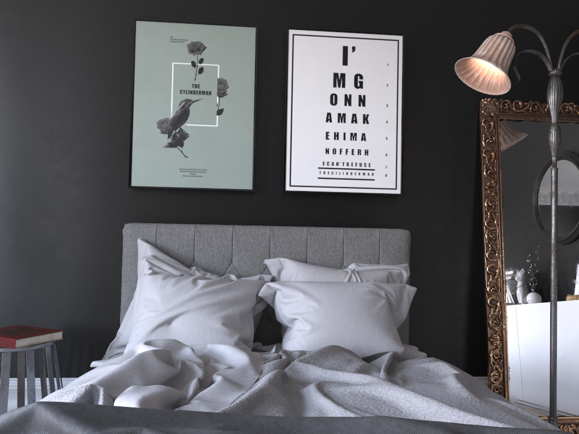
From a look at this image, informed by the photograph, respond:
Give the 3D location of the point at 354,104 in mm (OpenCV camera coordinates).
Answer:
(423, -803, 3277)

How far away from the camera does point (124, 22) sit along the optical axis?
3.21 meters

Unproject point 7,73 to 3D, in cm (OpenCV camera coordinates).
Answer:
(-177, -96, 314)

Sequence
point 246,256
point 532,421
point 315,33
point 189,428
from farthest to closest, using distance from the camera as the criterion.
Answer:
point 315,33 → point 246,256 → point 532,421 → point 189,428

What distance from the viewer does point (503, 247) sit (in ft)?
10.7

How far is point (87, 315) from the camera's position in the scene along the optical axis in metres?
3.15

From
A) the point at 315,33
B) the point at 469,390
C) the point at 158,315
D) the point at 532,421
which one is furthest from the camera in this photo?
the point at 315,33

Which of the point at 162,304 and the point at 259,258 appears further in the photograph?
the point at 259,258

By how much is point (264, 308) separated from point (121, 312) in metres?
0.86

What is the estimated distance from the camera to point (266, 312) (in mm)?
3063

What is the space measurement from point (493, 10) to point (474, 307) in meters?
2.03

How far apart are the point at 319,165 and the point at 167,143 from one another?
3.20 ft

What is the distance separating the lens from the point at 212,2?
10.7ft

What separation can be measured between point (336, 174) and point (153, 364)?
1930mm

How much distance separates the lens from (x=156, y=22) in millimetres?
3182

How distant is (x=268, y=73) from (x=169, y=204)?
107 centimetres

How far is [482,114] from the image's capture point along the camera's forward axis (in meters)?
3.36

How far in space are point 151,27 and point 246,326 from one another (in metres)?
1.98

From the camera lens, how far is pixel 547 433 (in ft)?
4.16

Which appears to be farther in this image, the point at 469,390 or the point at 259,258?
the point at 259,258

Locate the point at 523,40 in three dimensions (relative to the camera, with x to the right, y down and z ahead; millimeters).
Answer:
(1605, -1282, 3442)

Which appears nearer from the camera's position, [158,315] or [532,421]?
[532,421]

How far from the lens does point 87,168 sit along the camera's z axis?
10.4 ft
